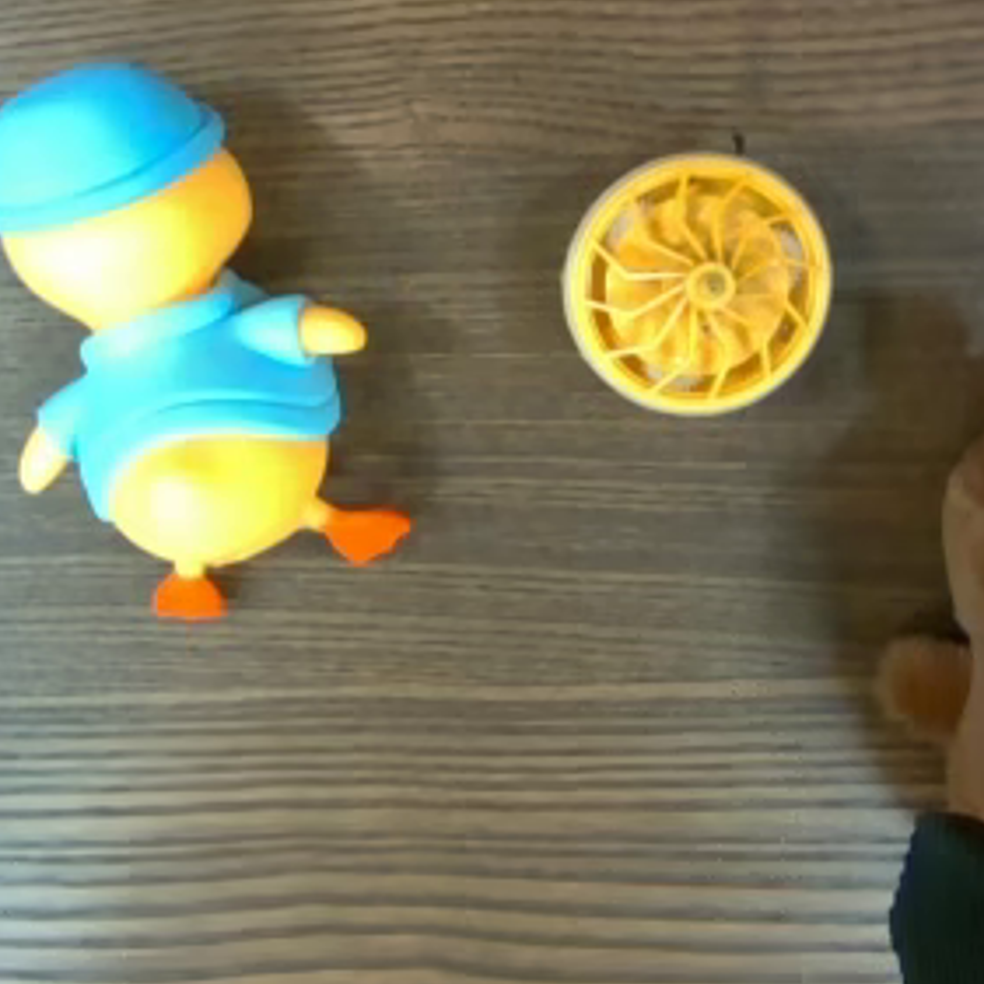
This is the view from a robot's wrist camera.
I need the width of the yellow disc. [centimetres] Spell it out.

Five centimetres

